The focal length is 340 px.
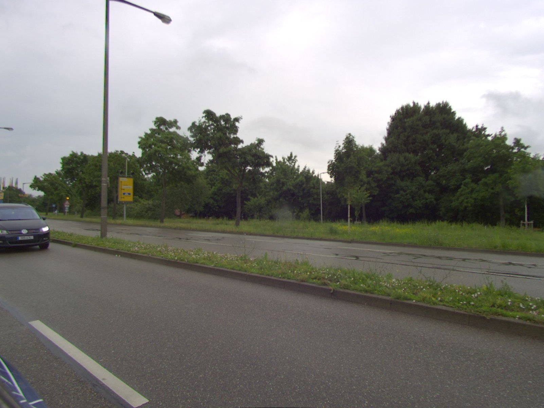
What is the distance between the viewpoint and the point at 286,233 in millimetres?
22905

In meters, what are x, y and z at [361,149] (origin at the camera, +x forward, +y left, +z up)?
(20.36, -5.41, 3.19)

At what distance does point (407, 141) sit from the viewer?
3956 cm

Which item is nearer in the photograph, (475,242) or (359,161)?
(475,242)

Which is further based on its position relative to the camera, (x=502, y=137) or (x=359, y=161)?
(x=502, y=137)

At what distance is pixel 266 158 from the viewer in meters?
25.9

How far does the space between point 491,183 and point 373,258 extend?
26.5 metres

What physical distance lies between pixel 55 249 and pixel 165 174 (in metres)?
24.2

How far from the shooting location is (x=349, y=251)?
13.5m

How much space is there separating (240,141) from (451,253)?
17096mm

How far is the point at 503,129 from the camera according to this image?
107ft

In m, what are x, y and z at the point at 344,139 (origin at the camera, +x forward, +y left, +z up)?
(20.58, -4.43, 3.79)

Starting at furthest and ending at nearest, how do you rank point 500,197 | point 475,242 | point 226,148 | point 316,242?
point 500,197
point 226,148
point 316,242
point 475,242

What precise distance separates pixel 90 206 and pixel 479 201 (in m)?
68.1

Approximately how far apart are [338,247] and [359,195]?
1532 cm

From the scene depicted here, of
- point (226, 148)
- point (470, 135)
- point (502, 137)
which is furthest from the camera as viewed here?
point (470, 135)

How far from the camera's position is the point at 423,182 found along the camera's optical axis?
121 ft

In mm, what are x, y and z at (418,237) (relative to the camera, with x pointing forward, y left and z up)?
(17142, -7453, -1661)

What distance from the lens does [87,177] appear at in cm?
5057

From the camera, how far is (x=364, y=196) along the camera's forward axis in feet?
102

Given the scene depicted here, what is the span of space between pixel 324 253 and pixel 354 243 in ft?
20.1

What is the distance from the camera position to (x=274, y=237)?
22.5 metres

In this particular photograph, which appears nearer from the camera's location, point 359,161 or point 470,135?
point 359,161
